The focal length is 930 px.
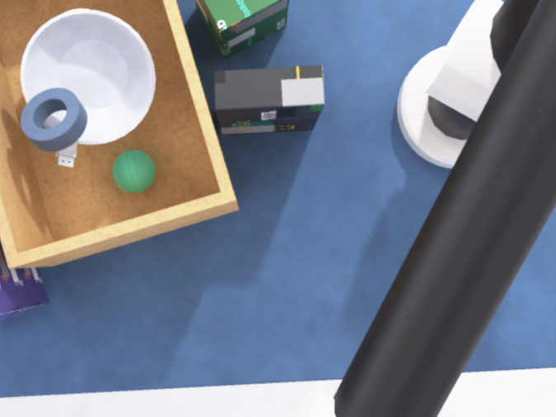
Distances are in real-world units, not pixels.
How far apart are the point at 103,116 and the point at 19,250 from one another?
160 millimetres

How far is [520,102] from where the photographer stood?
0.590 m

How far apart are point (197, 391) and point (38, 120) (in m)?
1.140

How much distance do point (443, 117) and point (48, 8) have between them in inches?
16.52

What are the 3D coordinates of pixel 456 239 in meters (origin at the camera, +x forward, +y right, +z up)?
(0.613, 0.117, -0.020)

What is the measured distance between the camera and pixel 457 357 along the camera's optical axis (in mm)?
634

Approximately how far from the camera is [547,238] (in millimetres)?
962

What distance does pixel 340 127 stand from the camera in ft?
3.159

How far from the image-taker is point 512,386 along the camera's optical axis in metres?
1.891

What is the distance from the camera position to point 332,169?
96.0cm

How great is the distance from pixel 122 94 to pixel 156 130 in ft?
0.280

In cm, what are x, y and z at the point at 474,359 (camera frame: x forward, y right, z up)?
(95.4, 20.1, -15.4)

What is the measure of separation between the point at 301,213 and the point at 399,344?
1.114 ft

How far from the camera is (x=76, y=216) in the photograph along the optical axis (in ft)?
3.113

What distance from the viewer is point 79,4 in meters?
0.960

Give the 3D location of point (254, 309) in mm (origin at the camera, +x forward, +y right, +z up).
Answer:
(951, -24, -103)

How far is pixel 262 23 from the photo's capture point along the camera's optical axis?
0.896 meters
